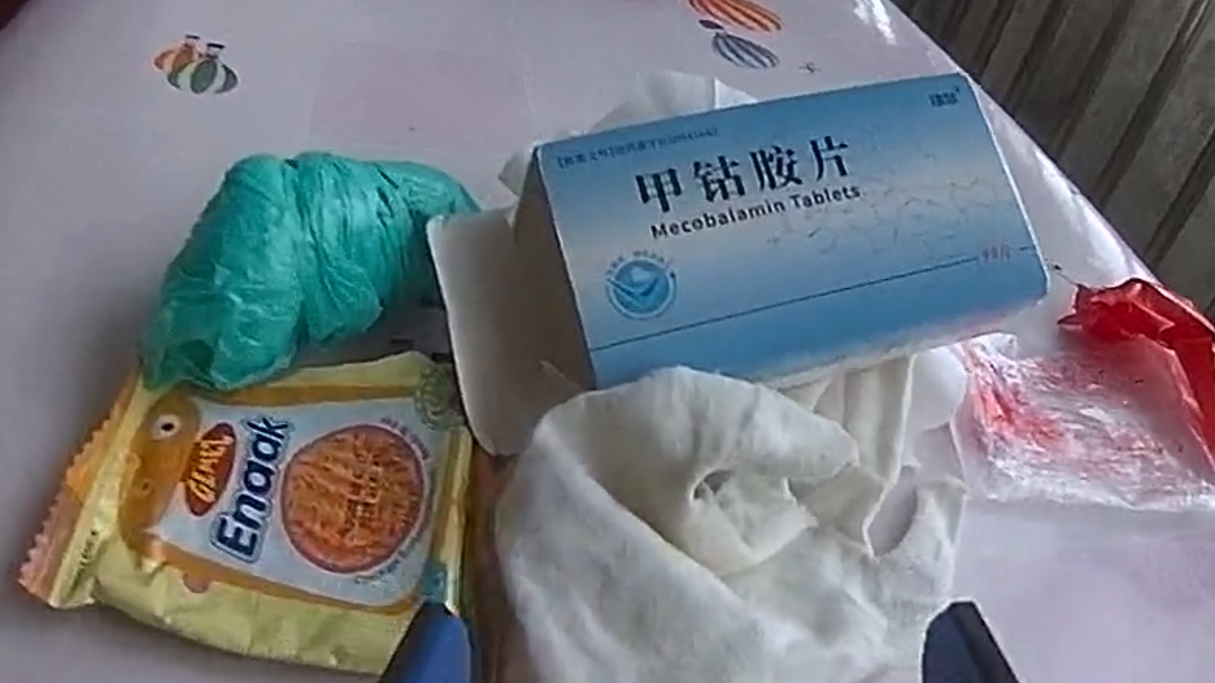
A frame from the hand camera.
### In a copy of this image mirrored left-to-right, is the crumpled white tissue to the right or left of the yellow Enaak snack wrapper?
Left

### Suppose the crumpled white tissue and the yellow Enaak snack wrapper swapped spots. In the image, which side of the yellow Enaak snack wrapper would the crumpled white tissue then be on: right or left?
Left

